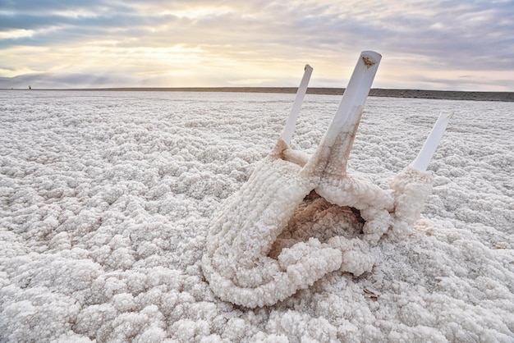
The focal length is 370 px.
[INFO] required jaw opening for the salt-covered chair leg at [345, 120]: 0.068 m.
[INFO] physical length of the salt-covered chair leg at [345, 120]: 0.360 m.
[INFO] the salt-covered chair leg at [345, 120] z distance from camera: 0.984 m.
